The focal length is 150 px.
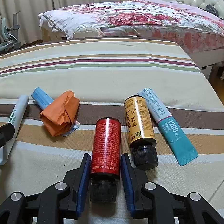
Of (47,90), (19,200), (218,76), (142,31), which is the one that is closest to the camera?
(19,200)

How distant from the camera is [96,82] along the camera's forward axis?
0.682ft

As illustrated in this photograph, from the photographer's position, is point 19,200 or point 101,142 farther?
point 101,142

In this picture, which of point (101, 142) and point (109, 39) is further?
point (109, 39)

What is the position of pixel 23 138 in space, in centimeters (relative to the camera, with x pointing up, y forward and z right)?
(-2.9, 14.3, -9.8)

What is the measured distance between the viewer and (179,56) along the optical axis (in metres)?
0.27

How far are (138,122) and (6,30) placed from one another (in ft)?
7.68

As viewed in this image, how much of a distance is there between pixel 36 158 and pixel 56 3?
2.84m

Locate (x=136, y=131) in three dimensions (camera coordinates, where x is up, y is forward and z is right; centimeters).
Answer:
(-1.6, 12.2, 2.1)

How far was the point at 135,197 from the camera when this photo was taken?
0.226 ft

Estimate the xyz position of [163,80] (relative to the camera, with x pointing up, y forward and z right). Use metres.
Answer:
(0.046, 0.205, 0.075)

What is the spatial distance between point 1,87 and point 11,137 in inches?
6.15

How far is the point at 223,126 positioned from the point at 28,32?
2.94 meters

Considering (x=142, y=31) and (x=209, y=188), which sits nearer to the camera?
(x=209, y=188)

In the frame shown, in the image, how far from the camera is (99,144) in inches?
4.51

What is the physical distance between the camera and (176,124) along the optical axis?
0.14m

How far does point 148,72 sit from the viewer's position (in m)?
0.22

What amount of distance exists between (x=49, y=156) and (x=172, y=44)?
35.0cm

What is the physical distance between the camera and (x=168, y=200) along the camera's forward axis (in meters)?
0.06

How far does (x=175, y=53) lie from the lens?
277mm

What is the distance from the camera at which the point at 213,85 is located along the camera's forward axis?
1.29 m

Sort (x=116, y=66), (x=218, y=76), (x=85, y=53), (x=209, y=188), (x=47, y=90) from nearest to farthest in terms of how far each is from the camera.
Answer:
(x=209, y=188) → (x=47, y=90) → (x=116, y=66) → (x=85, y=53) → (x=218, y=76)

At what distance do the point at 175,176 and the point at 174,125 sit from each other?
0.165 feet
